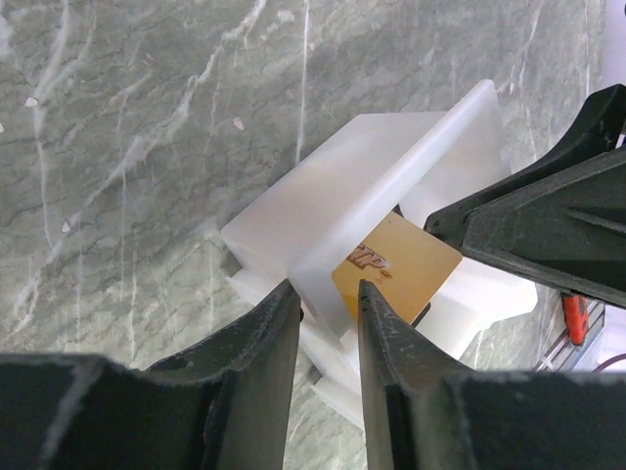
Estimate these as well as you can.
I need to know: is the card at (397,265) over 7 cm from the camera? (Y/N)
Y
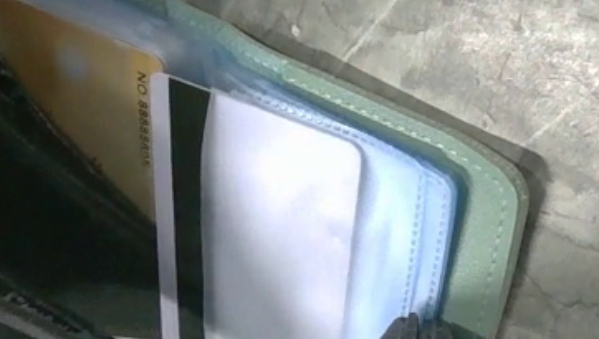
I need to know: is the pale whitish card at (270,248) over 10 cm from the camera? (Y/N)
Y
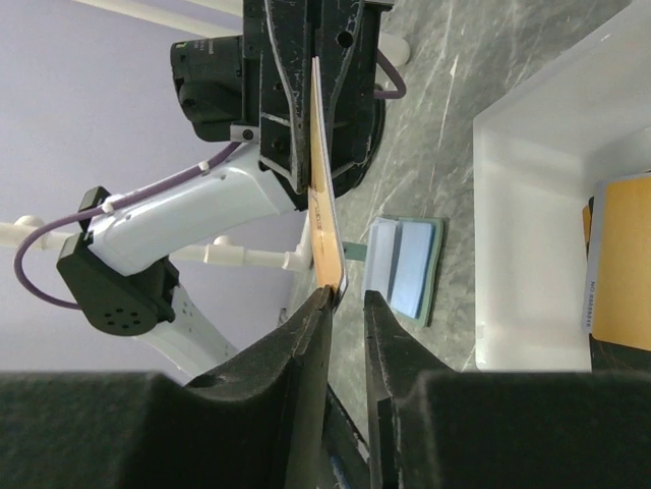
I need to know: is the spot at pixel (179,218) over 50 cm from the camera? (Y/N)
N
